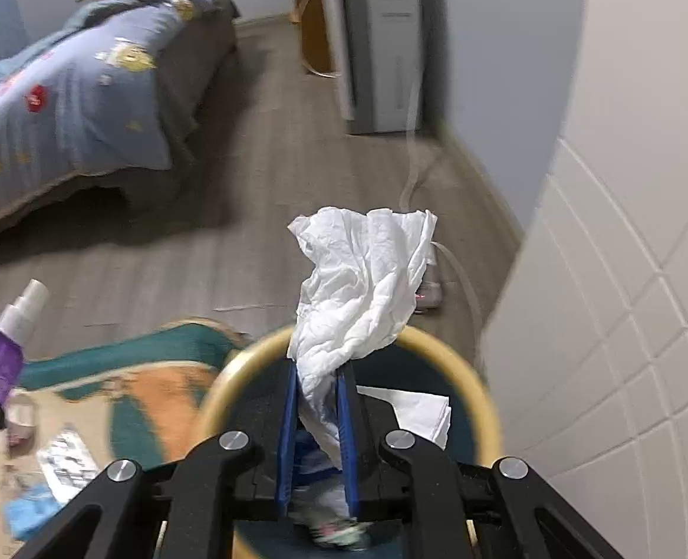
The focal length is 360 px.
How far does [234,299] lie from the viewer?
0.705m

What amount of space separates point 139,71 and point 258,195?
44.6 centimetres

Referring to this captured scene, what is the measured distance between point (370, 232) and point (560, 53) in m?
0.526

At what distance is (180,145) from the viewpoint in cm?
83.9

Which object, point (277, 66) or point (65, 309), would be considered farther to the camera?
point (277, 66)

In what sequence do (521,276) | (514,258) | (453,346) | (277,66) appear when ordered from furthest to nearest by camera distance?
(277,66) → (514,258) → (453,346) → (521,276)

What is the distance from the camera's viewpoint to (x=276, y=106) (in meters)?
1.273

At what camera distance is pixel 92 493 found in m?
0.049

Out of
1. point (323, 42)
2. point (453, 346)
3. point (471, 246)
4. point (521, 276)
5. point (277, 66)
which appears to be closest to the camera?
point (521, 276)

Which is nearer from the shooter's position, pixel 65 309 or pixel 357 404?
pixel 357 404

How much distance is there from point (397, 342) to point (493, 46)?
649mm

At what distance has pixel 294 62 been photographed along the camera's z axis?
5.415ft

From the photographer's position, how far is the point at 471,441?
0.282 m

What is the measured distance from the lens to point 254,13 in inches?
97.44

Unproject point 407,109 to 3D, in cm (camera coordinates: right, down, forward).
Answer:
(20.0, -51.8, 101.6)

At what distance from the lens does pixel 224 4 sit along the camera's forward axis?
1458mm

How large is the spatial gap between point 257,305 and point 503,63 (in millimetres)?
691

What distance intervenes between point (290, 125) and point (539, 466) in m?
1.175

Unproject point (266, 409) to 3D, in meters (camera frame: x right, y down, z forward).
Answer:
(-0.020, 0.034, 0.090)

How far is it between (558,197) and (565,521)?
1.092 feet

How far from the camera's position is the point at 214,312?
0.688 metres

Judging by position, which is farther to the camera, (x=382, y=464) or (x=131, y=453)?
(x=131, y=453)

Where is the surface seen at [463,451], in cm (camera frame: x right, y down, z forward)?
(11.3, 15.8, 29.5)
